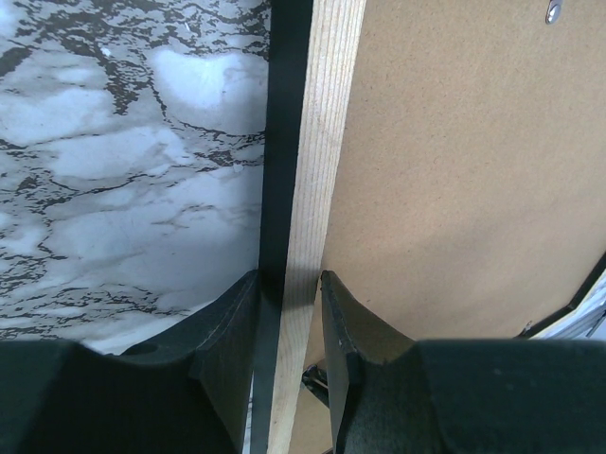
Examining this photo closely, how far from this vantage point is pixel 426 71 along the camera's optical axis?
0.417 feet

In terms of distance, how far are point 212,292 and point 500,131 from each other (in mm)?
147

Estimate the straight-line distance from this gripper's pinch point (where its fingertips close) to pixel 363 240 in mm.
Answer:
36

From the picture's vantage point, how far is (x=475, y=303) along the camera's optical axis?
266 mm

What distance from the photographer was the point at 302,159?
10.8 cm

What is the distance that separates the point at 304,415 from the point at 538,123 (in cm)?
20.6

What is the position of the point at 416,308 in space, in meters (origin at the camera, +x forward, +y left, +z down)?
(0.221, -0.066, 0.046)

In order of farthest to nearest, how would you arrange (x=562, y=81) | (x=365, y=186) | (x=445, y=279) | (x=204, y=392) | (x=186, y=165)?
(x=445, y=279) → (x=562, y=81) → (x=365, y=186) → (x=186, y=165) → (x=204, y=392)

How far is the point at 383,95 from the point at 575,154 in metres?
0.174

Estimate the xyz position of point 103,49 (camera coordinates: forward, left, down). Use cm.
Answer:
(8.4, 4.7, -4.2)

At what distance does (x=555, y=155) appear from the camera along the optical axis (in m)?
0.212

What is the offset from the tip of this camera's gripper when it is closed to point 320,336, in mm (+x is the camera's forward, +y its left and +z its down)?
(35, -14, 33)

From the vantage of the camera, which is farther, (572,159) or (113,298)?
(572,159)

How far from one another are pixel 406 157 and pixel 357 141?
28 mm

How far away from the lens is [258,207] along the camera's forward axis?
13.3 centimetres

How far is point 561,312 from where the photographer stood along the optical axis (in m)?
0.403

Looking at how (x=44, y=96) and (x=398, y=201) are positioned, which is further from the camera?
(x=398, y=201)

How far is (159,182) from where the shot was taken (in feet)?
0.356

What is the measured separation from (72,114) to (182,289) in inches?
2.71

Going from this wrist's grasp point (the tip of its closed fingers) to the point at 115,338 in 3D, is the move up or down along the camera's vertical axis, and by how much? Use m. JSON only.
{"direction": "down", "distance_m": 0.019}

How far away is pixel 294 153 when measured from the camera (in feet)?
0.352

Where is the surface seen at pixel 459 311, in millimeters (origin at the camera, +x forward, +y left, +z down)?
(258, -107, 56)

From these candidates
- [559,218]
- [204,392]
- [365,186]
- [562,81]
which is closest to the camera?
[204,392]

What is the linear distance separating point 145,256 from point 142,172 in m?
0.030

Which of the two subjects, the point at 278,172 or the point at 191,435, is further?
the point at 278,172

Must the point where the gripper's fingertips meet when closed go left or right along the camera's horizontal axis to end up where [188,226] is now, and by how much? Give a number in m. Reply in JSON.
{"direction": "left", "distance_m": 0.032}

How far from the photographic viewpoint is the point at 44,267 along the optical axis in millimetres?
104
